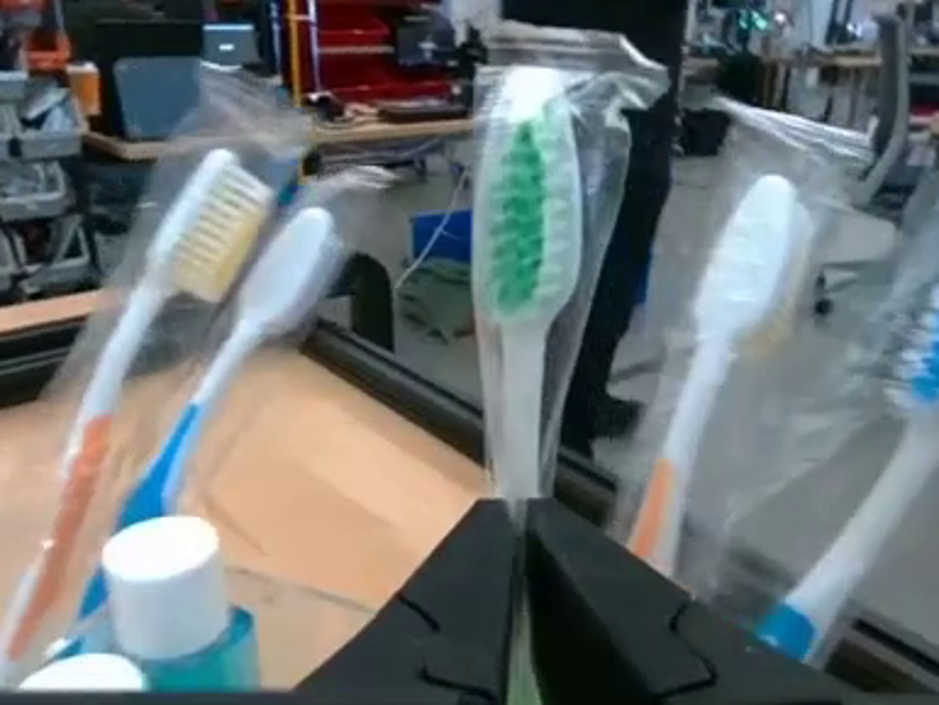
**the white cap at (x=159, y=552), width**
2.1 cm

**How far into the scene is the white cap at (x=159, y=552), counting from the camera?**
15.6 cm

